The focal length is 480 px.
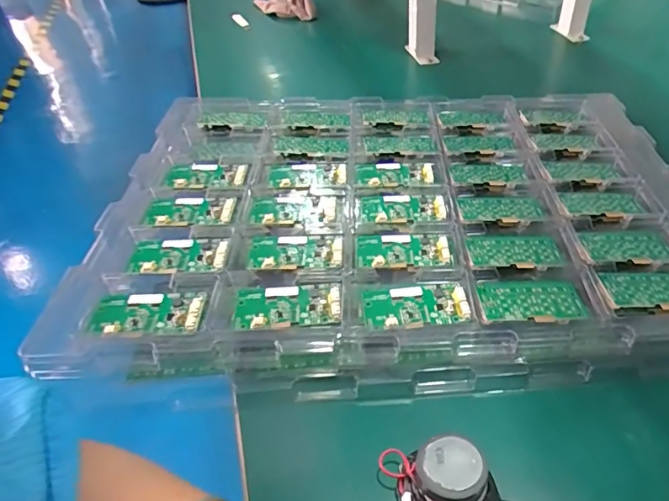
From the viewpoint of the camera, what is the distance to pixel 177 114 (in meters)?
0.71

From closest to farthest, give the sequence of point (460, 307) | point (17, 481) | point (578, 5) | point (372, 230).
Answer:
point (17, 481), point (460, 307), point (372, 230), point (578, 5)

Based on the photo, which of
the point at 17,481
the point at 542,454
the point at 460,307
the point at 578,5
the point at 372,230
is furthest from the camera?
the point at 578,5

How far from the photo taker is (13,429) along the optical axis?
302 mm

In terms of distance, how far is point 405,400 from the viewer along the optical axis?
16.04 inches

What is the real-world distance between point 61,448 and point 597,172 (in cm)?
58.9

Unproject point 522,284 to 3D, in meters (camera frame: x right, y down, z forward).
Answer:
(0.181, 0.033, 0.446)

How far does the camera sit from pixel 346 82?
1.30 m

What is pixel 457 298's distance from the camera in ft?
1.44

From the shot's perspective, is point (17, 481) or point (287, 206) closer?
point (17, 481)

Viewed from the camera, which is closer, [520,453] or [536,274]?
[520,453]

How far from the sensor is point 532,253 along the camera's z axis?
47.1 cm

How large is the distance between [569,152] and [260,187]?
1.302ft

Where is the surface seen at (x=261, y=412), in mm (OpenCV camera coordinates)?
(-58, 134, 413)

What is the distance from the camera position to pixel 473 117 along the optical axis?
67.6 centimetres

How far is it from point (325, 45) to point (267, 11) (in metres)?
0.15

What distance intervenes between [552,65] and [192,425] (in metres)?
0.99

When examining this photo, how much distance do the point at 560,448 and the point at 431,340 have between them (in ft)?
0.44

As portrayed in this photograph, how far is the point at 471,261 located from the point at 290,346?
0.19m

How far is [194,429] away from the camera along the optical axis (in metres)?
0.41

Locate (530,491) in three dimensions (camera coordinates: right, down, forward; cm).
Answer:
(15.4, 18.9, 36.5)

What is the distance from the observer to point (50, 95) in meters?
2.46

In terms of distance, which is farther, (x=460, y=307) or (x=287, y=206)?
(x=287, y=206)
